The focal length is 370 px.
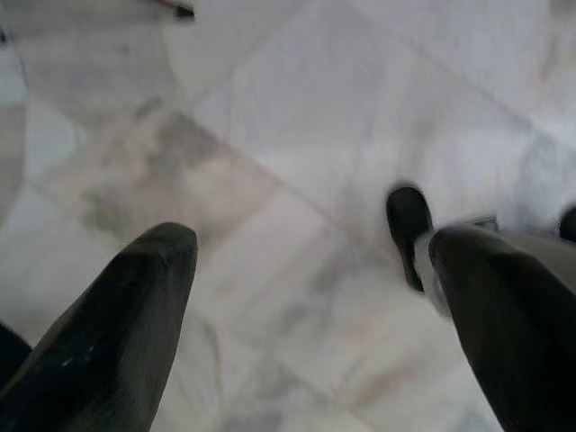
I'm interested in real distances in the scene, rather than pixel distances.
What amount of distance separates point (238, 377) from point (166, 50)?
626 millimetres

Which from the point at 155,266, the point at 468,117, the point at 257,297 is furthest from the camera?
the point at 257,297

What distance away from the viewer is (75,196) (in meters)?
0.740

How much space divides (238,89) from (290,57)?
0.107 metres

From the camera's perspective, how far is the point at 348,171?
2.094ft

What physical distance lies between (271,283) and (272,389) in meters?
0.203

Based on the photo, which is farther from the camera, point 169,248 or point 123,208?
point 123,208

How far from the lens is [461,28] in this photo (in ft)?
1.958

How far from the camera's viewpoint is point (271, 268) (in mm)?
674

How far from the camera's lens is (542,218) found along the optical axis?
60.4 cm

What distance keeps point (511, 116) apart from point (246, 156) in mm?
448

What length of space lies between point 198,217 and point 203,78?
253 millimetres

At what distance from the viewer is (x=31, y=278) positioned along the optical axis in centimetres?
79.5

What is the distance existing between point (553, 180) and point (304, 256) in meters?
0.427

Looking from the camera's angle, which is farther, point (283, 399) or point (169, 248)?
point (283, 399)

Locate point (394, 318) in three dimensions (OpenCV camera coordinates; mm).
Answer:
(179, 180, 646)

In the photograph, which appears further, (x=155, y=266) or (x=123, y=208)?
(x=123, y=208)

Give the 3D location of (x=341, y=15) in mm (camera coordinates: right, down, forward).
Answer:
(83, -335, 618)

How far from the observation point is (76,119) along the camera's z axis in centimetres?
72.4

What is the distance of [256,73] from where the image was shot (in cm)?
64.9

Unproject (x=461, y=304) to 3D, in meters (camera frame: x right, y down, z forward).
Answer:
(0.040, 0.021, 0.088)

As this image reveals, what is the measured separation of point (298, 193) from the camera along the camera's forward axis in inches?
25.78

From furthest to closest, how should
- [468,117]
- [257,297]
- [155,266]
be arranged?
[257,297]
[468,117]
[155,266]
